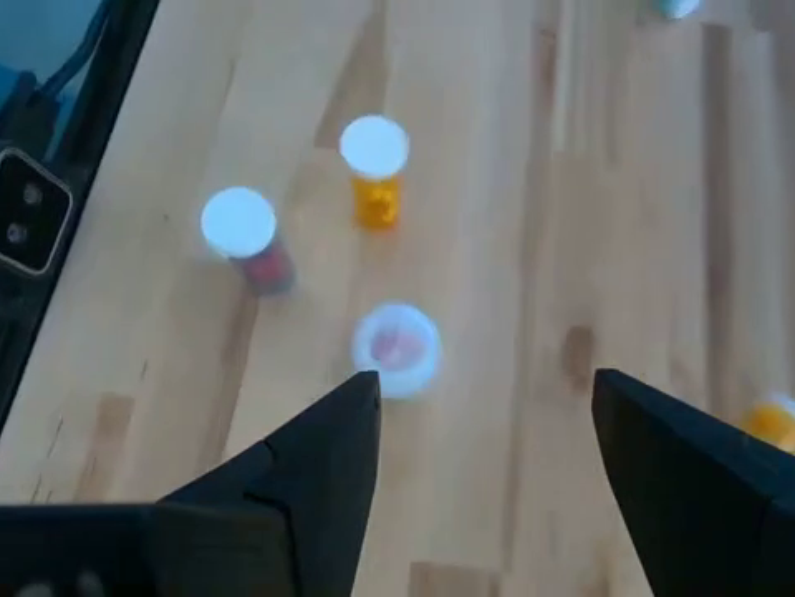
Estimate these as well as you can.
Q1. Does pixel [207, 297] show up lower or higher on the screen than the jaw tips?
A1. Higher.

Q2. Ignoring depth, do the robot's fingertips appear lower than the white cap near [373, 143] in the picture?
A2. Yes.

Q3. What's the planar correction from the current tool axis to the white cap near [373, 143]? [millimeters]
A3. Left by 39 millimeters, up by 39 millimeters.

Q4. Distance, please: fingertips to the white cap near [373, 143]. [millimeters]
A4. About 140 millimeters.

